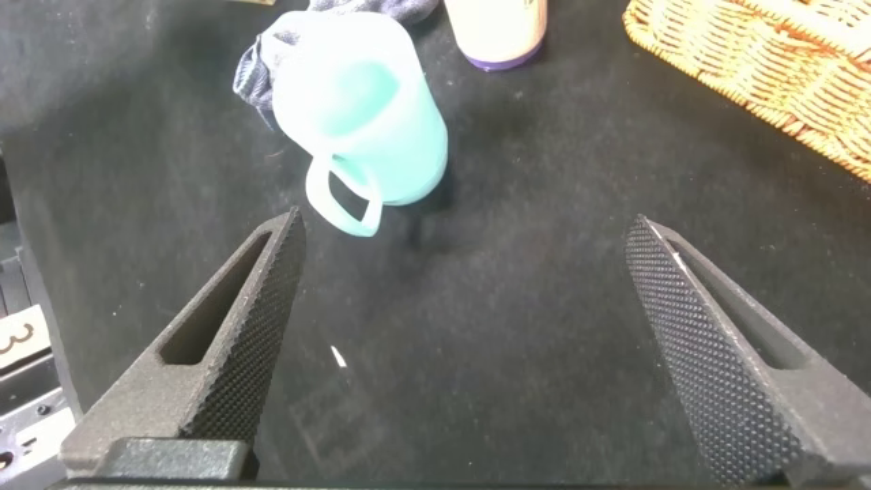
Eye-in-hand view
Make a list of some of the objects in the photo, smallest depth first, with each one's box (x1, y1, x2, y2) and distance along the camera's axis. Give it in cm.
- wicker basket: [623, 0, 871, 182]; 20.9 cm
- light blue mug: [274, 12, 448, 237]; 24.3 cm
- white bottle: [445, 0, 547, 71]; 28.1 cm
- gray cloth: [233, 0, 440, 129]; 28.8 cm

